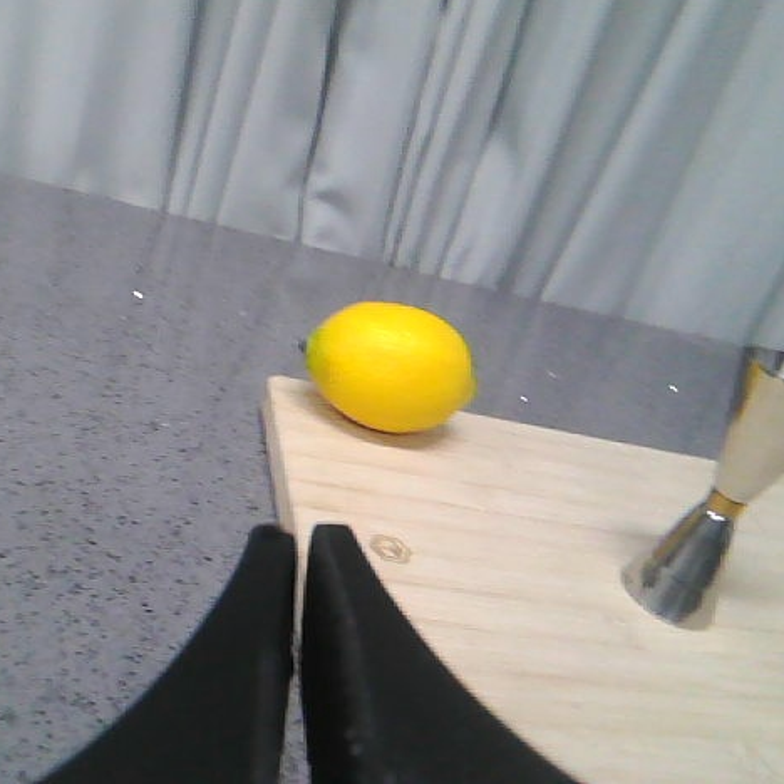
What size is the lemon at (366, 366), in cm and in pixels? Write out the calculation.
Actual size ≈ 8.1 cm
Edges: (307, 366), (471, 366)
Size in pixels = 471 − 307 = 164 px
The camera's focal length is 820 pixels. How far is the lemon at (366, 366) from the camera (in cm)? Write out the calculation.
Distance = focal length × actual size / size in pixels = 820 × 8.1 / 164 = 40.5 cm
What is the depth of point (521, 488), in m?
0.417
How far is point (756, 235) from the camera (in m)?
0.824
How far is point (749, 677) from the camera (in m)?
0.331
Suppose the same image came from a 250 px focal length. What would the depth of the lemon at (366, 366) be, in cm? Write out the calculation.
Distance = focal length × actual size / size in pixels = 250 × 8.1 / 164 = 12.3 cm
